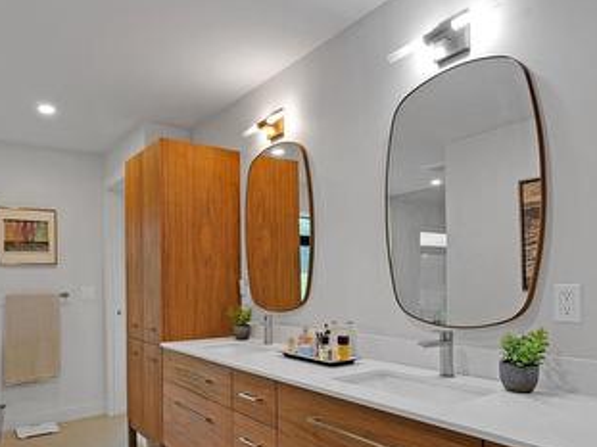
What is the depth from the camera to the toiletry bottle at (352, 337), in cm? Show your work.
Opposite edges: (350, 320), (355, 357)
True span across the view ≈ 18.1 cm
Span in pixels = √((355 − 350)² + (357 − 320)²) = 37 px
Focal length ≈ 440 px
Depth = focal length × true span ÷ span in pixels = 440 × 18.1 ÷ 37 = 215.2 cm
